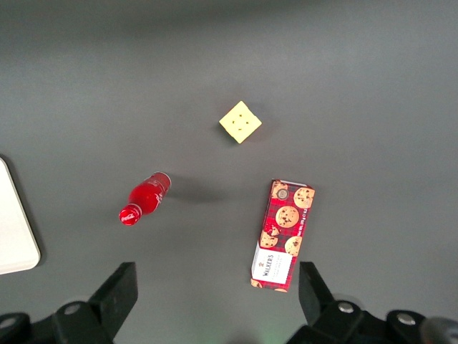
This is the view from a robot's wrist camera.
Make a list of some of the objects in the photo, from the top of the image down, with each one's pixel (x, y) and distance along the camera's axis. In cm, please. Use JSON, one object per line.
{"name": "yellow sponge", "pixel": [240, 122], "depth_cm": 50.5}
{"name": "red bottle", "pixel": [147, 196], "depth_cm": 45.8}
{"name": "red cookie box", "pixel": [289, 203], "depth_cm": 55.8}
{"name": "white plastic tray", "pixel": [19, 251], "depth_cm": 61.0}

